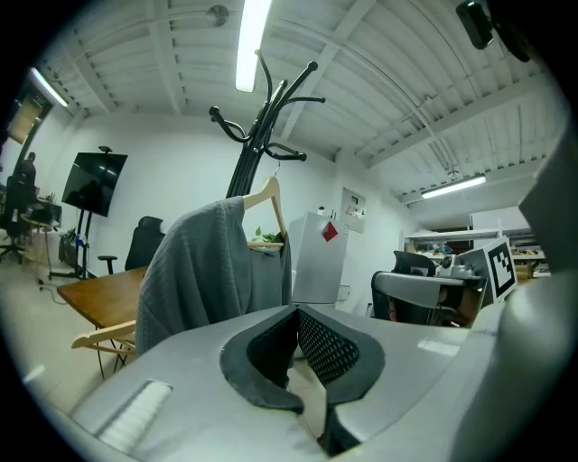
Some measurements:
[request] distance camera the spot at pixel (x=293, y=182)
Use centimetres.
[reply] 175.5 cm.
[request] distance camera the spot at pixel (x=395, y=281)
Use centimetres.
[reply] 12.5 cm.
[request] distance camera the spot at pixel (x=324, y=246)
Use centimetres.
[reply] 123.3 cm.
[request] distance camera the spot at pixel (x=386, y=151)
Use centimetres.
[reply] 164.9 cm.
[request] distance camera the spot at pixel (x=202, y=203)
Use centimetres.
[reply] 135.8 cm.
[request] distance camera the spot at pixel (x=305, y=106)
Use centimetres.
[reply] 133.1 cm.
